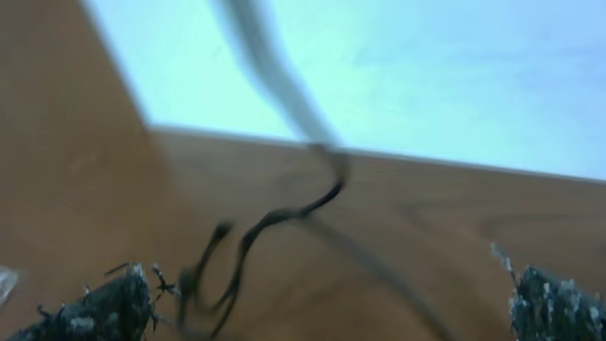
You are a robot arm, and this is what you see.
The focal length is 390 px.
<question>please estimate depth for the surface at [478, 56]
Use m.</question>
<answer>0.405 m</answer>
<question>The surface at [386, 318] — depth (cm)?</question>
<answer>33.3 cm</answer>
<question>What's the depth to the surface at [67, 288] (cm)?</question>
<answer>49.0 cm</answer>
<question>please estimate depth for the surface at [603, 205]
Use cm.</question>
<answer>36.9 cm</answer>
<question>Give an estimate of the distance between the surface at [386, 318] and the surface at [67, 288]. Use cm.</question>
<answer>39.4 cm</answer>
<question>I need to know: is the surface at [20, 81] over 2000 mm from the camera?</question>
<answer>No</answer>
